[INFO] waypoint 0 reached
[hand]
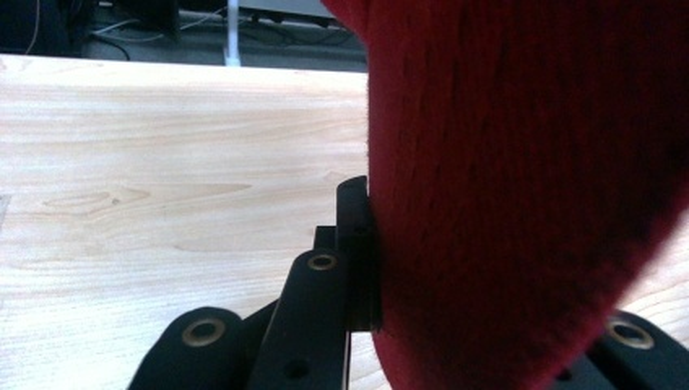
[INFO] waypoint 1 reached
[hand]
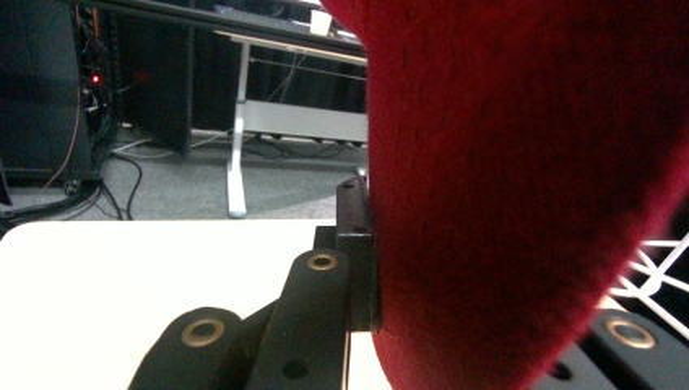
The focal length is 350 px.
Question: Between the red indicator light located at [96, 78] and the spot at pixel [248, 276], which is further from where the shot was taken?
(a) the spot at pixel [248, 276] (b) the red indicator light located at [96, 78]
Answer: b

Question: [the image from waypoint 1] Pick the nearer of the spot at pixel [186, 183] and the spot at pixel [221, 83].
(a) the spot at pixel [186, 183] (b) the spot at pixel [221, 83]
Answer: a

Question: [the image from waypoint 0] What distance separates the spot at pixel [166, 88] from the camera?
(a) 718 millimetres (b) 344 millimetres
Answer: b

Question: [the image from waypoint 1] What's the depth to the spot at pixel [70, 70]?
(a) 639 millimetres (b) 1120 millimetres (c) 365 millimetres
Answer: b

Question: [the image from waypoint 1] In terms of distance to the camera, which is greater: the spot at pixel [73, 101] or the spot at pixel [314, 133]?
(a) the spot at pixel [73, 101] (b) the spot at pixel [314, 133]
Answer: b

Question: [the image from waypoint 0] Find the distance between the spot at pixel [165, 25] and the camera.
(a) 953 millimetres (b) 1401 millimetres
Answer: b

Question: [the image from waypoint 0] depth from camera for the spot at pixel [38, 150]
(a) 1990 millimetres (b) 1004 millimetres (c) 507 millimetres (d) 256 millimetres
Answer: d

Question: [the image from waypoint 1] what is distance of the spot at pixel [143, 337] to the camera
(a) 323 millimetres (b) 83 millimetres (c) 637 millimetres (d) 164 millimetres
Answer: a

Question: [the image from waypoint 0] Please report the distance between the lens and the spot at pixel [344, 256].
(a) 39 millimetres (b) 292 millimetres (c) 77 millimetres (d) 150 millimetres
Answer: c

